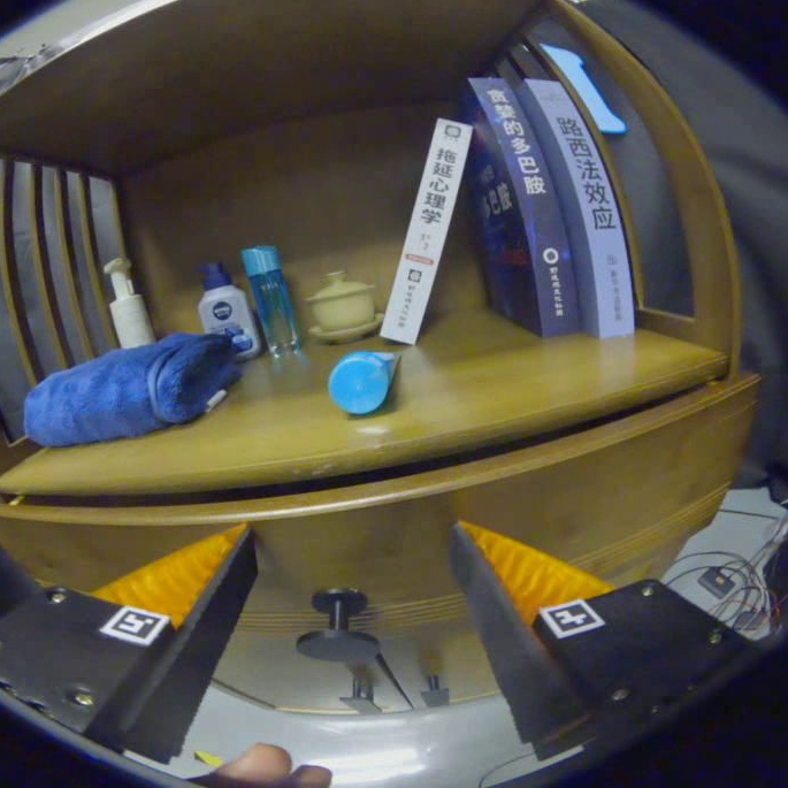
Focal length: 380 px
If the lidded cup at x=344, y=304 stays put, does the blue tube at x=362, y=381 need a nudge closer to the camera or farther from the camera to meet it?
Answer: Farther.
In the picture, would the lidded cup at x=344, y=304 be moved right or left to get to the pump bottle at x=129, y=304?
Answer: Left.
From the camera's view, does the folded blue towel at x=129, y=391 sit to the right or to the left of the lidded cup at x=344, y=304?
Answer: Left.
